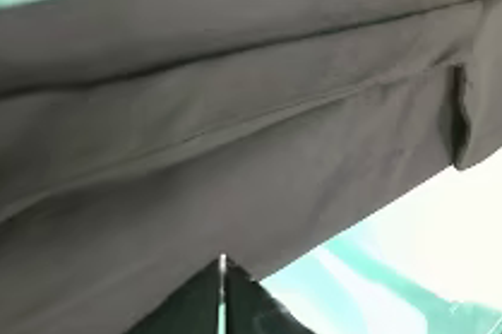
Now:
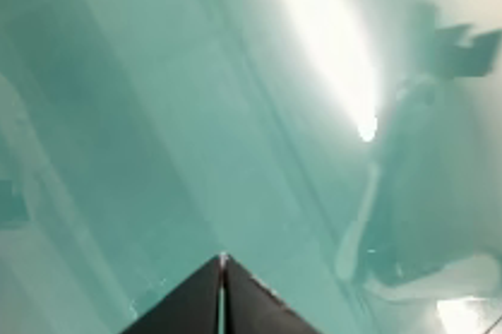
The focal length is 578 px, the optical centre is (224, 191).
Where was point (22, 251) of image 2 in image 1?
out of view
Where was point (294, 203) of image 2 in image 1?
[284, 209]
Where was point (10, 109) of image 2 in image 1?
out of view
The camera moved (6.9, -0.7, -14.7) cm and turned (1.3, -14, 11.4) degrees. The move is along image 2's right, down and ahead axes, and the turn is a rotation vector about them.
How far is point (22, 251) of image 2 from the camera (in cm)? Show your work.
Same point in image 1: out of view, so can't triangulate
Depth ≈ 39.5 cm
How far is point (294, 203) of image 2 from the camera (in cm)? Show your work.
Same point in image 1: (284, 209)
Lens distortion: small
With the camera's turn undone = (284, 209) rotated by (-1.3, 14, -11.4) degrees = (437, 196)
Shift in x = 437 − 294 = 143 px
Pixels from centre = 437 − 224 = 213 px
Depth = (focal length × move right − pixels from centre × move ahead) / shift = (578 × 6.9 − 213 × (-14.7)) / 143 = (3988.2 − (-3131.1)) / 143 = 7119.3 / 143 = 49.8 cm
